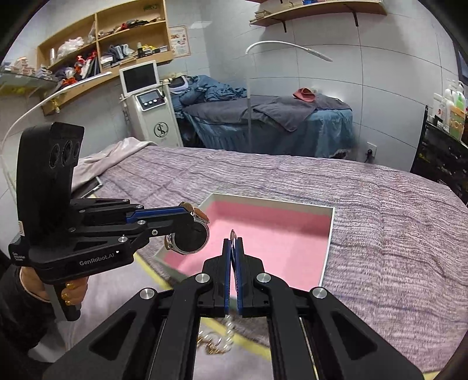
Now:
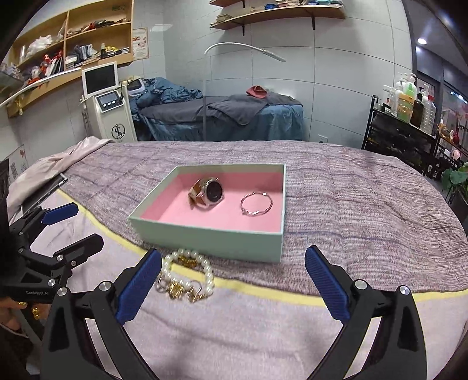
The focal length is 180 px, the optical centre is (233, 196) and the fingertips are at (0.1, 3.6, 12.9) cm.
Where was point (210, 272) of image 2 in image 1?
[231, 329]
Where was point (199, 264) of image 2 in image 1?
[223, 316]
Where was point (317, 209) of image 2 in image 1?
[360, 266]
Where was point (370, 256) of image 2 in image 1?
[397, 332]
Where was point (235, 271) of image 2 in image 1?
[256, 331]
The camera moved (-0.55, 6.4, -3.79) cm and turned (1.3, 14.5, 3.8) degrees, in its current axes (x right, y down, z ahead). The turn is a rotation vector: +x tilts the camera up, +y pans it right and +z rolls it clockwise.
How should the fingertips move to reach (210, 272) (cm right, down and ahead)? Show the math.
Match in image 1: (231, 329)
Lens distortion: too large to triangulate
Depth by eye ~ 18.5 cm
Right of the camera ~ -2.5 cm
Down from the camera ~ 8.3 cm
From the fingertips = (right, down, depth) - fingertips = (-2.5, 8.3, 18.5) - (0.1, 3.6, 12.9) = (-2.6, 4.7, 5.6) cm
Would closing now pinch that exact spot? no
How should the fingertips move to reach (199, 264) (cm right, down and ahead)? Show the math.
Match in image 1: (223, 316)
Lens distortion: too large to triangulate
Depth by eye ~ 20.3 cm
Right of the camera ~ -4.1 cm
Down from the camera ~ 8.2 cm
From the fingertips = (right, down, depth) - fingertips = (-4.1, 8.2, 20.3) - (0.1, 3.6, 12.9) = (-4.2, 4.6, 7.4) cm
Would closing now pinch that exact spot? no
